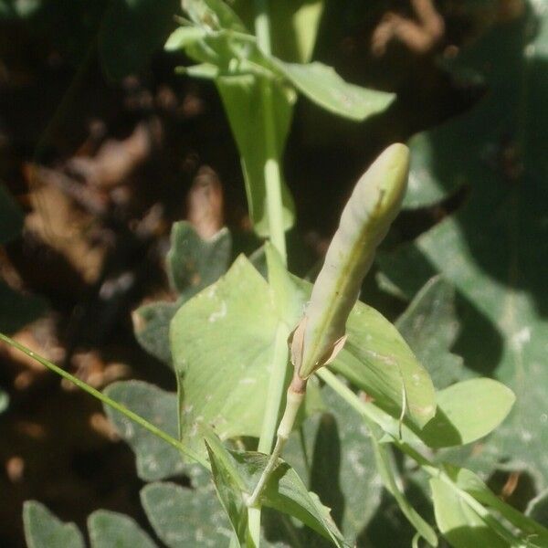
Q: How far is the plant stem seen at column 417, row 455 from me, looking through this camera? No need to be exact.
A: It's 17 cm away.
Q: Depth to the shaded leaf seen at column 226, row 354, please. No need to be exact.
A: Approximately 17 cm.
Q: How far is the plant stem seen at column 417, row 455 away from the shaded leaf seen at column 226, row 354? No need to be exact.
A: Just about 3 cm.
